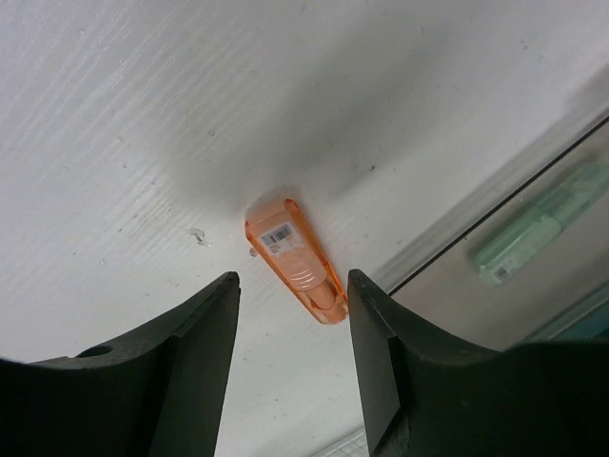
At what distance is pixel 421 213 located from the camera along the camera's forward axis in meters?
0.196

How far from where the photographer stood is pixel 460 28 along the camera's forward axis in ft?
0.490

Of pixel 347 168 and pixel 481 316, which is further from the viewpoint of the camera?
pixel 481 316

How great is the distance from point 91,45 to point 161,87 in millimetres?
25

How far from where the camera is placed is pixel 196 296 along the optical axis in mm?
114

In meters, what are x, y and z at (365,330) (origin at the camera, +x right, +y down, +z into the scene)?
(0.016, 0.027, 0.103)

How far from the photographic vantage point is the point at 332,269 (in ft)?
0.658

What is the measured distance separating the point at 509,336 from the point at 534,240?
0.337 feet

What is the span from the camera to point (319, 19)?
0.137m

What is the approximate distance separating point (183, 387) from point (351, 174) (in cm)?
12.1

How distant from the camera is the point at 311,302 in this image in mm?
199

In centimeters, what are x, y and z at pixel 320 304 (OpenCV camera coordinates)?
(0.7, 3.9, 20.1)

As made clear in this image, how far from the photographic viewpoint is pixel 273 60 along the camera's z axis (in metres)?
0.142

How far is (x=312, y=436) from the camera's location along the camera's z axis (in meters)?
0.293

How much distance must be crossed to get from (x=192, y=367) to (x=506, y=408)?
70 millimetres

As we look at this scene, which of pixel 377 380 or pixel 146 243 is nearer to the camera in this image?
pixel 377 380

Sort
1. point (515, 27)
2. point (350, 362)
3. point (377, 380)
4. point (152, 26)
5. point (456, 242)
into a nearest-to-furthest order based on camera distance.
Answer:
1. point (377, 380)
2. point (152, 26)
3. point (515, 27)
4. point (456, 242)
5. point (350, 362)

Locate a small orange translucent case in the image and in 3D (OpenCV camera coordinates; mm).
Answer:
(295, 259), at (-5, 13, 179)
